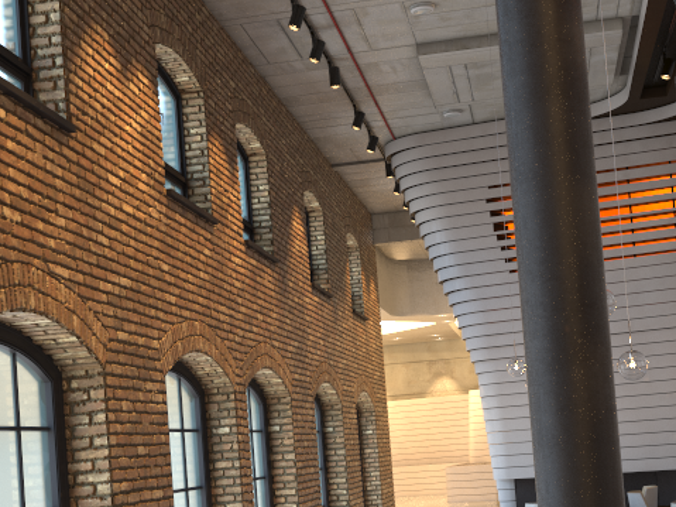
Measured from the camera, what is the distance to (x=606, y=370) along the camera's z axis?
5.35m

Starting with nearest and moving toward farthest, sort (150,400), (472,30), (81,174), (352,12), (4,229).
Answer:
(4,229), (81,174), (150,400), (352,12), (472,30)

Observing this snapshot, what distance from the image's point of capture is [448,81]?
15.9 metres

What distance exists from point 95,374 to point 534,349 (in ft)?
14.1

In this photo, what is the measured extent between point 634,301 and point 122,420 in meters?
10.4

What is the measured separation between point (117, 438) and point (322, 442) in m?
10.2

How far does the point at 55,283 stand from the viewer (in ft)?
26.6

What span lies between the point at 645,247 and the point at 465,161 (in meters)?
2.92

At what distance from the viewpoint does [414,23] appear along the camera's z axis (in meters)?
14.1

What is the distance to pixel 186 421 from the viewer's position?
1200 cm

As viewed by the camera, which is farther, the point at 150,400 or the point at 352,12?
the point at 352,12

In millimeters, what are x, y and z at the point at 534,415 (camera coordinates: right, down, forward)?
(855, 708, 5399)

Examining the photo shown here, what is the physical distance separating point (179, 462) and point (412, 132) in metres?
8.52

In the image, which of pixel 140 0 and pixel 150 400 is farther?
pixel 140 0

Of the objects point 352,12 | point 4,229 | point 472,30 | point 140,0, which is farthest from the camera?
point 472,30

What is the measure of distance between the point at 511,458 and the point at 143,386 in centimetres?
984

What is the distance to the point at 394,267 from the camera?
102 feet

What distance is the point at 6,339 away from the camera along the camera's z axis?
7972mm

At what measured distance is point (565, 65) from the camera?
5512mm

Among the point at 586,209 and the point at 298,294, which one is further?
the point at 298,294

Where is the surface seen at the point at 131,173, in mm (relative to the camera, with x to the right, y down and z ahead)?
(-1632, -628, 9941)

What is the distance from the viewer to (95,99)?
932cm

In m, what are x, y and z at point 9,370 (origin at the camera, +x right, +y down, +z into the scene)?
(-2.16, 0.77, 8.09)
